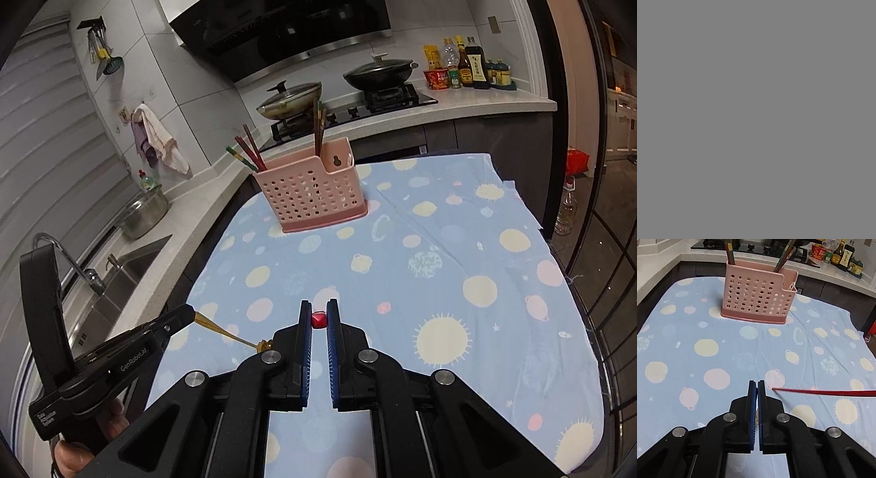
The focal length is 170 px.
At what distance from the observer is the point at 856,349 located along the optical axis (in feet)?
1.497

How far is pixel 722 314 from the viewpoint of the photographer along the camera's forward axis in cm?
42.8

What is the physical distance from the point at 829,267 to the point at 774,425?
122.2 cm

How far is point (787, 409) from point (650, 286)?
20.58 inches

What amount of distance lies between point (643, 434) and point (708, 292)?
0.450 m

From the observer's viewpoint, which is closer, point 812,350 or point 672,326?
point 672,326

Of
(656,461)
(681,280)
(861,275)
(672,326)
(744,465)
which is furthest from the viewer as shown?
(861,275)

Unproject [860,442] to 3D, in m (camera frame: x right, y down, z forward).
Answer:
(0.206, 0.175, 0.252)

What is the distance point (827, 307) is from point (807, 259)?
20.75 inches

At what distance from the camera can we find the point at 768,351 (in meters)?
0.374

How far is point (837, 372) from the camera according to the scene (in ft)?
1.218

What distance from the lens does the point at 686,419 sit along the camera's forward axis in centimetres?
23.7

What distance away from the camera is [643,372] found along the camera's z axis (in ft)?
0.876

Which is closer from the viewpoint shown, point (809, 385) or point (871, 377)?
point (809, 385)

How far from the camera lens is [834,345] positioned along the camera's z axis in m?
0.442

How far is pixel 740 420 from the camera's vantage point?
83 mm

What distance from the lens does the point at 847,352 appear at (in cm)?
43.5

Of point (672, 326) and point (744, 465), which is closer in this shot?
point (744, 465)

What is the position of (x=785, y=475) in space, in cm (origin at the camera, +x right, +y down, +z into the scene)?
(4.4, 18.2, 20.5)

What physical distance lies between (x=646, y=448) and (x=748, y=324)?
1.198ft

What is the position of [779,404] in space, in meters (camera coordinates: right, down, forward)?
(0.014, 0.028, 0.097)

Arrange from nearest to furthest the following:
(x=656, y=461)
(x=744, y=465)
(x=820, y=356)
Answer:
(x=656, y=461) < (x=744, y=465) < (x=820, y=356)
